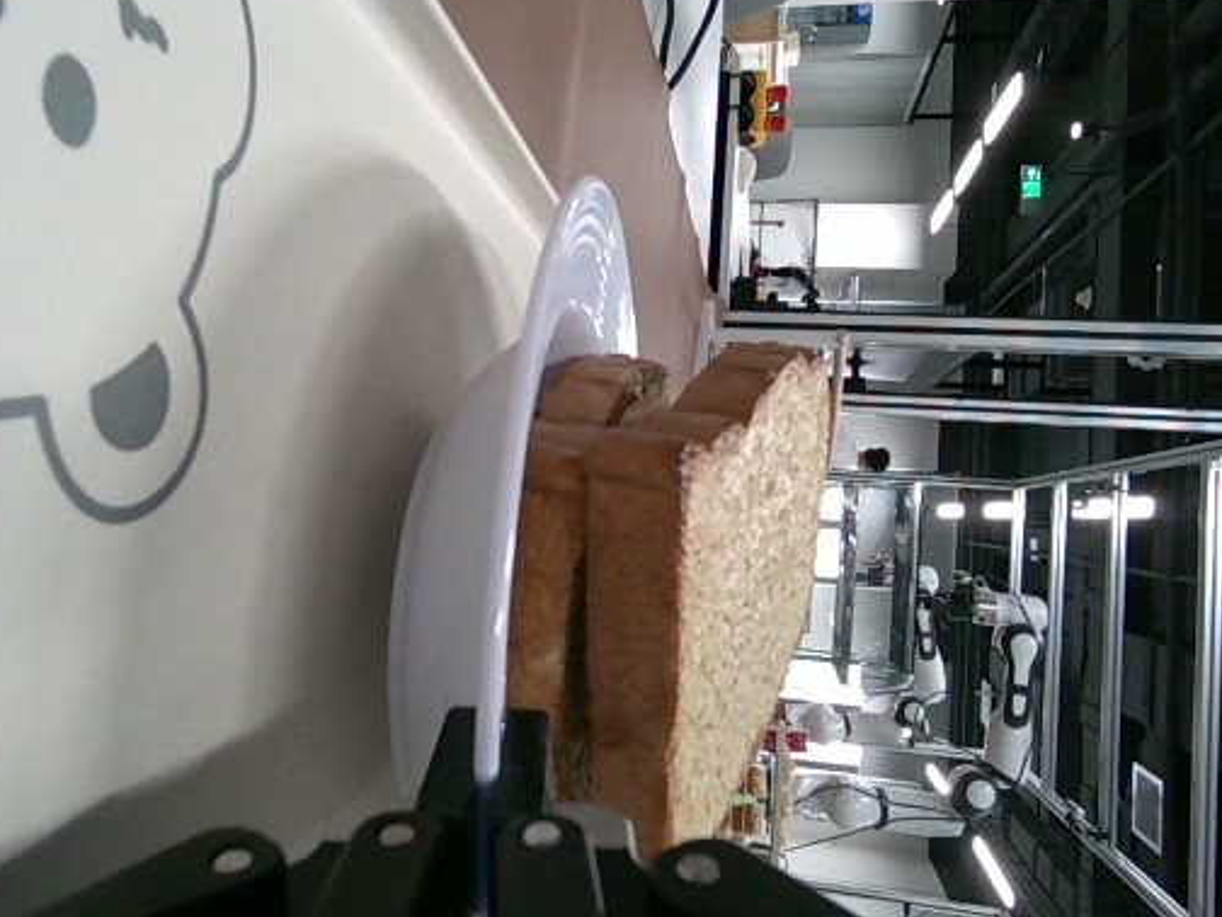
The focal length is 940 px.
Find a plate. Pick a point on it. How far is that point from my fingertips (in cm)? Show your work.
Where the fingertips would meet: pixel (494, 798), depth ≈ 16.4 cm
Plate: pixel (461, 515), depth ≈ 16.8 cm
Forward = object depth − fingertip depth = 16.8 − 16.4 = 0.4 cm
Right of the fingertips ≈ -0.6 cm
Down from the fingertips ≈ -4.9 cm
Straight-line distance = √(forward² + right² + down²) = √(0.4² + (-0.6)² + (-4.9)²) = 5.0 cm
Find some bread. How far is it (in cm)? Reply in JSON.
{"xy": [704, 486], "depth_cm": 17.3}
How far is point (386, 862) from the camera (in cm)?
11.1
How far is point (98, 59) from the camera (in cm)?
11.9
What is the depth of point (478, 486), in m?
0.17
